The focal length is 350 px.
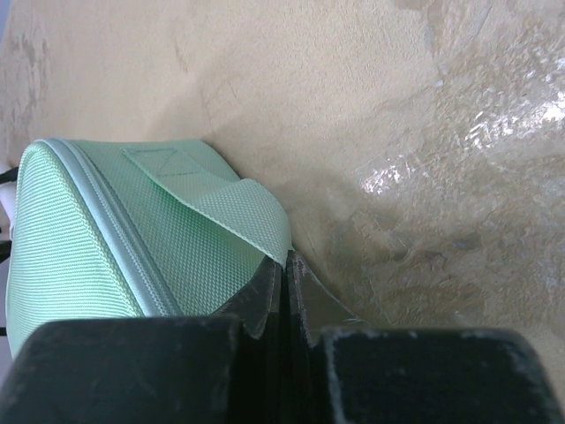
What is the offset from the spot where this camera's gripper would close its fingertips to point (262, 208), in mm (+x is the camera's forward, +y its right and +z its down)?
(10, -11, -22)

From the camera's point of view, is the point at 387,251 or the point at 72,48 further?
the point at 72,48

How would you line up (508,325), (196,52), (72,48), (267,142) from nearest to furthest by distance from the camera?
1. (508,325)
2. (267,142)
3. (196,52)
4. (72,48)

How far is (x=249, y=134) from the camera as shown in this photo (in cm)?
20.4

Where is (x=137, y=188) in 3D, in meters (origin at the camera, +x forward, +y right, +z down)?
(0.153, -0.067, -0.013)

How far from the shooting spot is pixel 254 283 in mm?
104

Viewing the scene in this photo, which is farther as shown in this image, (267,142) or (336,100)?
(267,142)

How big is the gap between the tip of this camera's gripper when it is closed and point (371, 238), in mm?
44

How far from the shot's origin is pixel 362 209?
0.542 feet

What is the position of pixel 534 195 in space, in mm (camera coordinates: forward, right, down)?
(122, 87, -8)

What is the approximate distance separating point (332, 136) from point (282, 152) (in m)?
0.033

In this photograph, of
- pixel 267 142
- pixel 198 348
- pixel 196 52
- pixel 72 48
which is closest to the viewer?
pixel 198 348

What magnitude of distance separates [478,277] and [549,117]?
6.3 cm

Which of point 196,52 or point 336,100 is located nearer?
point 336,100

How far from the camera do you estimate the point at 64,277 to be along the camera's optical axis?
0.525 feet

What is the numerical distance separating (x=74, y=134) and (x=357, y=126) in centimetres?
33.4

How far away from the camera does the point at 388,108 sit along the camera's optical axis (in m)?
0.150

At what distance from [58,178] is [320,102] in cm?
12.3

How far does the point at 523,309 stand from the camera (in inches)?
5.07

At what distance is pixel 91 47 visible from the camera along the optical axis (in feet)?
1.025

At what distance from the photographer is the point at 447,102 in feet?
0.443

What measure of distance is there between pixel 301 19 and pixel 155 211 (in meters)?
0.116

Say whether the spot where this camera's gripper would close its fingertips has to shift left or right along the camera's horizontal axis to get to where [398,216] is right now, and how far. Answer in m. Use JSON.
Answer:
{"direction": "right", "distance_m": 0.050}

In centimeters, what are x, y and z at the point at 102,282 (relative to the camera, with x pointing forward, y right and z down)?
(13.7, -7.4, 2.6)

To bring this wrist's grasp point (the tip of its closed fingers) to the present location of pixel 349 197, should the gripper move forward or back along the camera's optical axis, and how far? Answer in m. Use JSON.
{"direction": "forward", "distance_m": 0.019}

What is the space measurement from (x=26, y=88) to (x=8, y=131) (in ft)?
0.400

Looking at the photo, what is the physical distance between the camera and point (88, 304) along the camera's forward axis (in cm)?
15.0
